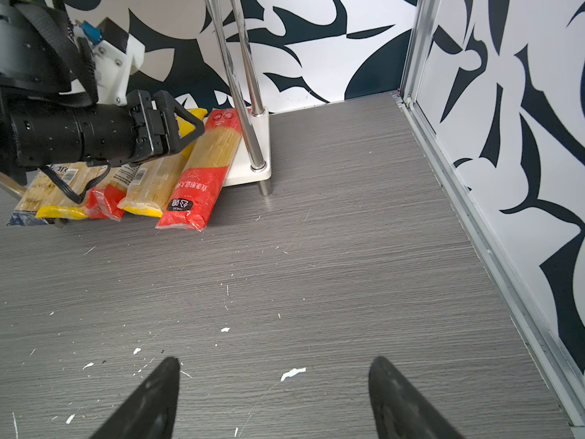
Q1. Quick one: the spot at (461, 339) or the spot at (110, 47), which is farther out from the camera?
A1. spot at (461, 339)

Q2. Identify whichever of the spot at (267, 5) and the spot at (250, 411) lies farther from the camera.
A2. spot at (267, 5)

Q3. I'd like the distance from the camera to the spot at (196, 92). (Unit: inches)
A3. 25.0

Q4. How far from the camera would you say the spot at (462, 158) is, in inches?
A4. 20.0

